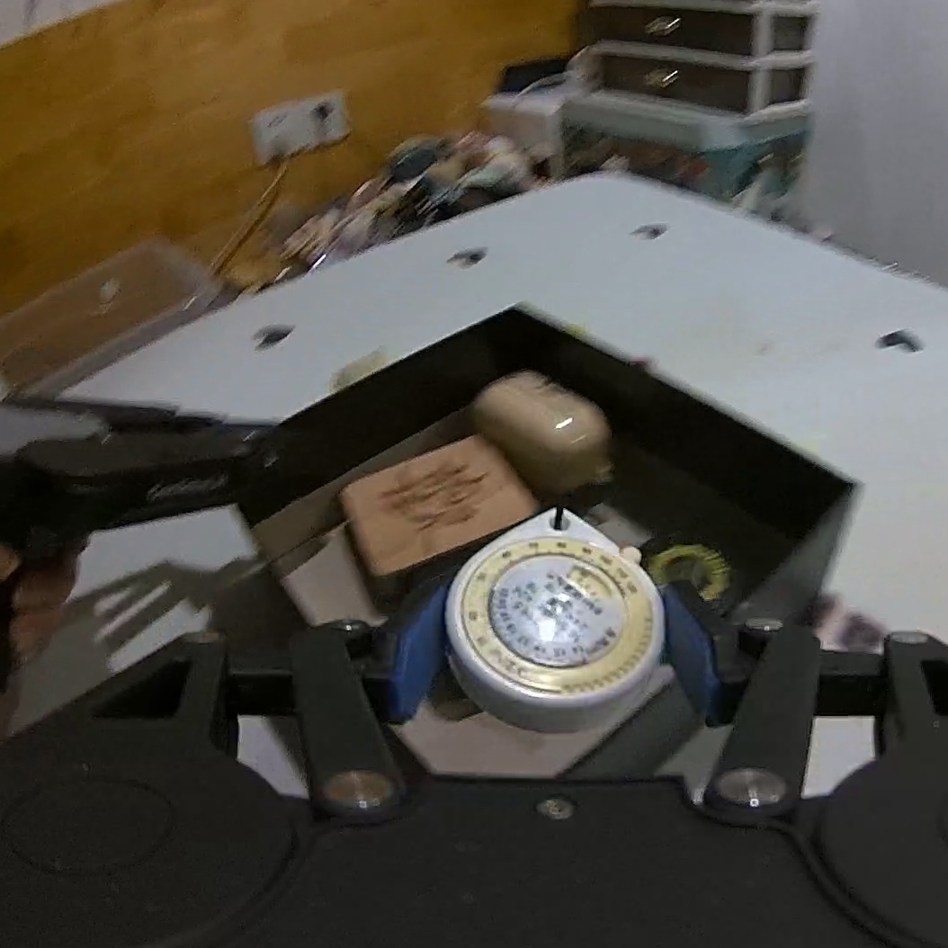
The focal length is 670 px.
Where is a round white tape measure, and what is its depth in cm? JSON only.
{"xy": [553, 624], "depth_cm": 11.9}
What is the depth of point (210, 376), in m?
0.43
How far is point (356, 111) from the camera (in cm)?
106.2
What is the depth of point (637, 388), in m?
0.30
